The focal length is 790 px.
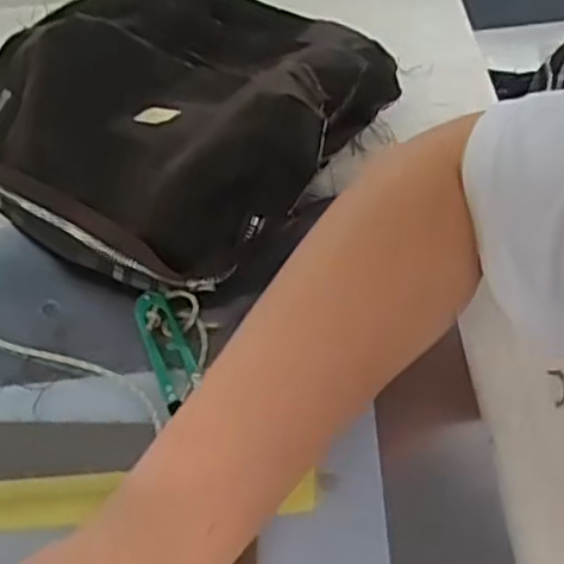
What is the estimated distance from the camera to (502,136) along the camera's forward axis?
1.125 ft

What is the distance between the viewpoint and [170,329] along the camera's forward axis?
0.434m

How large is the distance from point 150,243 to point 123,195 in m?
0.048

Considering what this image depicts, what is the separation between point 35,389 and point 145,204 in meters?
0.115

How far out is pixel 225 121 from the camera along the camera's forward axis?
44.1 centimetres

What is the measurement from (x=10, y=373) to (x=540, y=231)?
280 millimetres

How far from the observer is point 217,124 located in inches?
17.70

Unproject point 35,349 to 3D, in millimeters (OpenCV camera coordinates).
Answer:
(-134, 36, 433)

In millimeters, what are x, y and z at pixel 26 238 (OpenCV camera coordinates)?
(-156, -27, 484)

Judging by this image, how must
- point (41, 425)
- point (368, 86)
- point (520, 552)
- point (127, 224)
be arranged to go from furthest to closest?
1. point (368, 86)
2. point (127, 224)
3. point (41, 425)
4. point (520, 552)

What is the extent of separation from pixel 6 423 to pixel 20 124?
0.683 ft

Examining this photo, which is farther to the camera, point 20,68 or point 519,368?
point 20,68

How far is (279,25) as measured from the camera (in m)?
0.590

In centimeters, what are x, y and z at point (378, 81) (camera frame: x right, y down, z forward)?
(6.4, -13.1, 51.4)

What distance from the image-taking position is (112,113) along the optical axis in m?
0.523

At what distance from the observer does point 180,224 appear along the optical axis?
0.433 meters

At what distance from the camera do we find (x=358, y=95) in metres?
0.498

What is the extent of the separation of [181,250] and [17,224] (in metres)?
0.126

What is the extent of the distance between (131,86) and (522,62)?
23.45 inches

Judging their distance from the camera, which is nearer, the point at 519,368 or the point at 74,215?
the point at 519,368

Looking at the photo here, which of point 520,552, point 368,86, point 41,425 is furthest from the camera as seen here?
point 368,86

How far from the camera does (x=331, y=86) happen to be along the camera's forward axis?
49.7cm

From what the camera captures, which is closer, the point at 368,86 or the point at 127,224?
the point at 127,224
